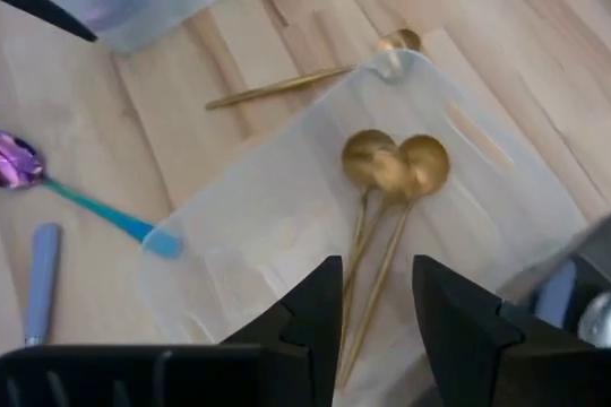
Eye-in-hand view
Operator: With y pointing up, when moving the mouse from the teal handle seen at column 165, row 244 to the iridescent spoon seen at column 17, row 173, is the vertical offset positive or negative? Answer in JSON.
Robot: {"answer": "positive"}
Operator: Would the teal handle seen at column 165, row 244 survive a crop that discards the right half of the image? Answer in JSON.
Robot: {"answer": "yes"}
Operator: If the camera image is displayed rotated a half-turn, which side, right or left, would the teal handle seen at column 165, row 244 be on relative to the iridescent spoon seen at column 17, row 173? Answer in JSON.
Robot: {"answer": "left"}
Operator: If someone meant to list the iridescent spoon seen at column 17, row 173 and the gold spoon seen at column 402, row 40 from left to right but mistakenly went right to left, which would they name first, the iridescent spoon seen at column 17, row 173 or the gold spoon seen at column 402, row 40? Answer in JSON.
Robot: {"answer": "the gold spoon"}
